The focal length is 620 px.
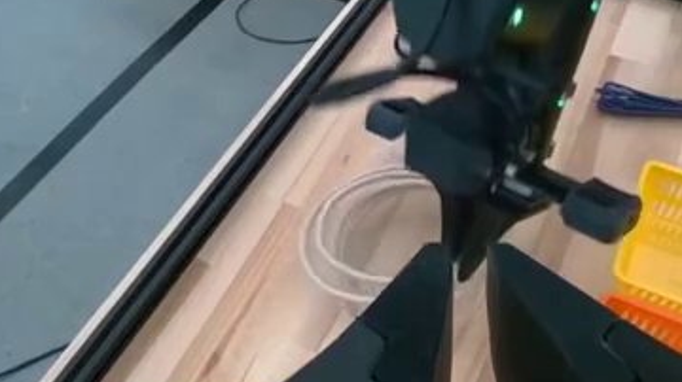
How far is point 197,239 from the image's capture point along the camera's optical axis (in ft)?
1.72

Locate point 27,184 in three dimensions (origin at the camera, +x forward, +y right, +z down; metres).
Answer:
(1.739, -0.826, -0.020)

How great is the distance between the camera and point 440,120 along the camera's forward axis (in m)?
0.33

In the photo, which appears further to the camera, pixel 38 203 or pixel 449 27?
pixel 38 203

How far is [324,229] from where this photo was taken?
0.53 meters

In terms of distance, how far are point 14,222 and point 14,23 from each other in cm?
86.4

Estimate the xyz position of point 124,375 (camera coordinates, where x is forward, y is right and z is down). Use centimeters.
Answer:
(47.4, -15.6, 13.5)

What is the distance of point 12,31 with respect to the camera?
2152 mm

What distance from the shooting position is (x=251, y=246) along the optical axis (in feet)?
1.72

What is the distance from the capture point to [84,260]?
5.141 ft

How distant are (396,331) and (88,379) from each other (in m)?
0.45

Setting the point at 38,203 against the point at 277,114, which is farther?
the point at 38,203

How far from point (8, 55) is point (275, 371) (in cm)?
198.6

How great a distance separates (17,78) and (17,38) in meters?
0.20

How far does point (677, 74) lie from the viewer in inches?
22.95

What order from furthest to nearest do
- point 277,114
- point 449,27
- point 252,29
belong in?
1. point 252,29
2. point 277,114
3. point 449,27

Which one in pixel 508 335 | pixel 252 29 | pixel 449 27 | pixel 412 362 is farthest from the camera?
pixel 252 29

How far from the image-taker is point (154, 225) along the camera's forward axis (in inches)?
63.25

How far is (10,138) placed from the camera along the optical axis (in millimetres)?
1844

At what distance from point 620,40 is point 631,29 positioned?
24 mm

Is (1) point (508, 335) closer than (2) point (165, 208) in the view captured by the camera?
Yes

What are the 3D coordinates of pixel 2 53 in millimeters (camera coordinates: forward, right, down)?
(2086, -1074, -444)

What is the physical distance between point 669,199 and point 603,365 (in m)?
0.47
